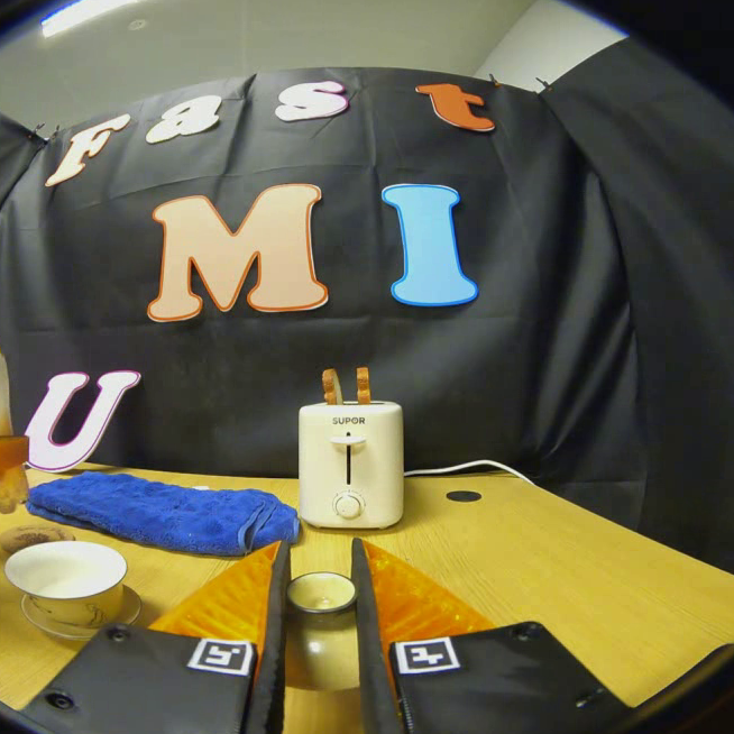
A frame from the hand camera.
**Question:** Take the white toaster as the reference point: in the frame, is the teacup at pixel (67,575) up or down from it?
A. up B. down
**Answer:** B

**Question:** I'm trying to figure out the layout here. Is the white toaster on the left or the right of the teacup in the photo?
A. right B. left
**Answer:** A

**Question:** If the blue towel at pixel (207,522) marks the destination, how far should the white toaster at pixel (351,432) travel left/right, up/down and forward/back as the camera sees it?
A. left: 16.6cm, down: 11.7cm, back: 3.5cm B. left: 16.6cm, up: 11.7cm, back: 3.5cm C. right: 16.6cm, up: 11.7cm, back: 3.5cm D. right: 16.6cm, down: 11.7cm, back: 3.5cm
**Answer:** A

